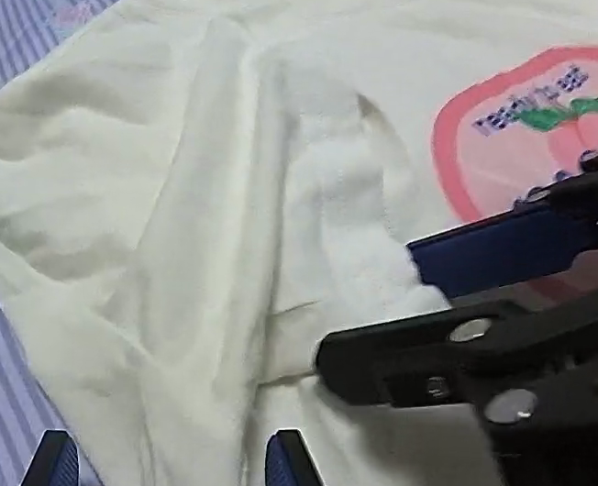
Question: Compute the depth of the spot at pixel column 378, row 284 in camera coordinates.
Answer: 15.8 cm

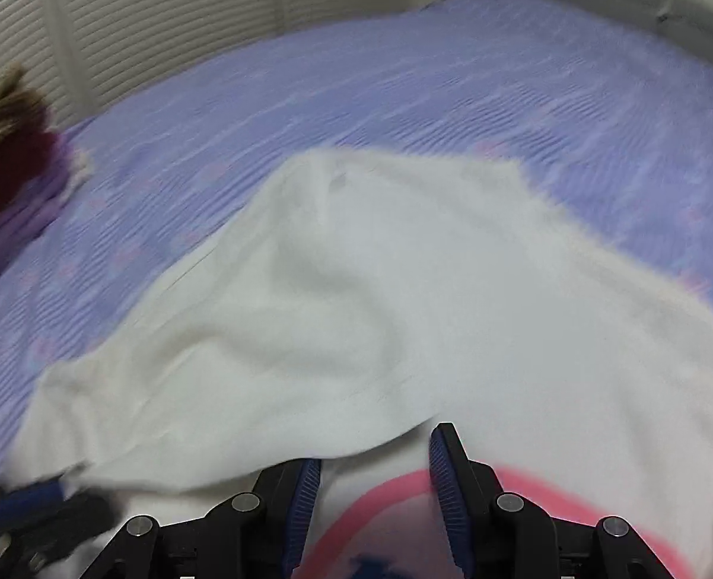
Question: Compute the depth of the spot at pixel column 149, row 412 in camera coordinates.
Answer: 13.0 cm

